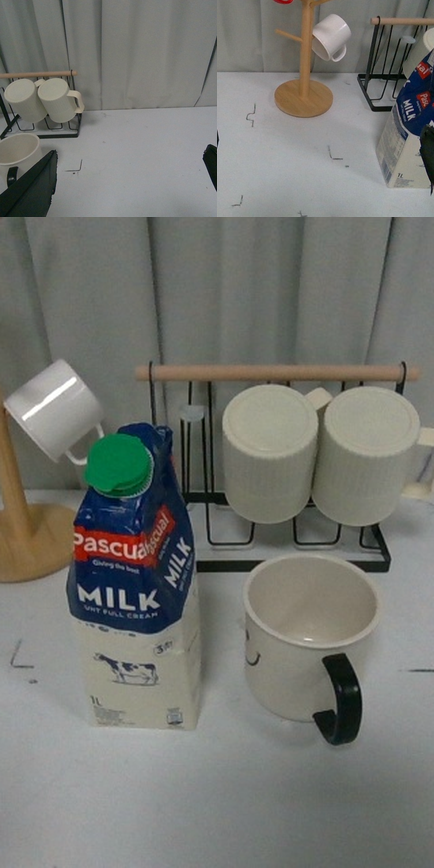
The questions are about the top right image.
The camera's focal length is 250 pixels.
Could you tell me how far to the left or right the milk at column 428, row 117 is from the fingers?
Right: 14.4 cm.
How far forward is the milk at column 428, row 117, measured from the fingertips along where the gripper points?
13.6 cm.
